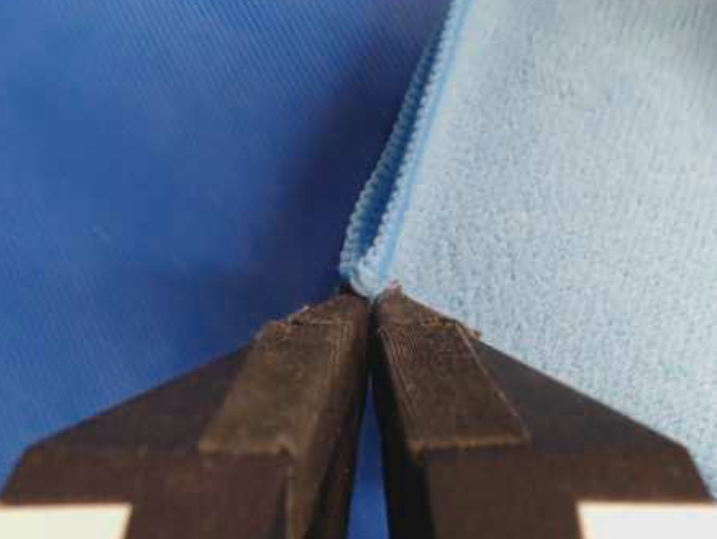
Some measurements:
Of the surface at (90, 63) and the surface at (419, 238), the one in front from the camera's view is the surface at (419, 238).
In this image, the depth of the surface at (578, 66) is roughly 18.6 centimetres.
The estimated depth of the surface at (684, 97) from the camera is 18.3 centimetres.
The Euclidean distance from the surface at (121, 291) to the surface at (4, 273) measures 2.4 centimetres.
